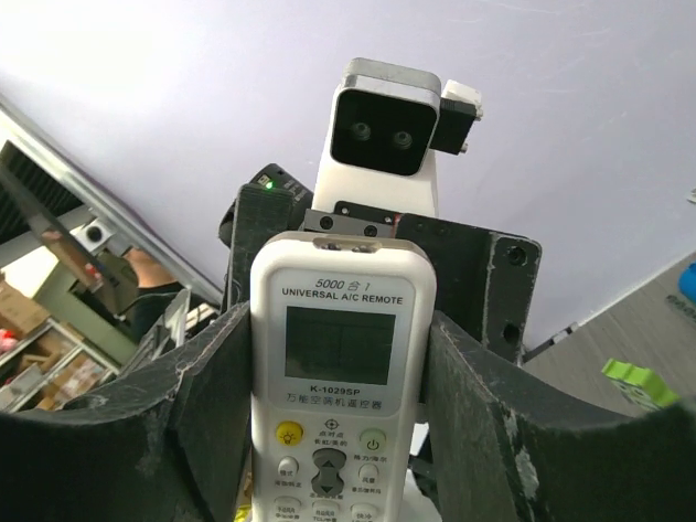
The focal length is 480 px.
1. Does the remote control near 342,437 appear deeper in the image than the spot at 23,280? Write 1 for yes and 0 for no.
0
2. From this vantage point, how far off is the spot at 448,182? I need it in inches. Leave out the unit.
25.8
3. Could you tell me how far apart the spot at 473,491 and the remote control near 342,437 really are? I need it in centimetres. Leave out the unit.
5.6
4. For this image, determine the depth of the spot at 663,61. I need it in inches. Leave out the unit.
21.7
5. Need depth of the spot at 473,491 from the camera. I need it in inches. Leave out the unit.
3.5
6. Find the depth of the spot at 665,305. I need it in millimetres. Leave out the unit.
543
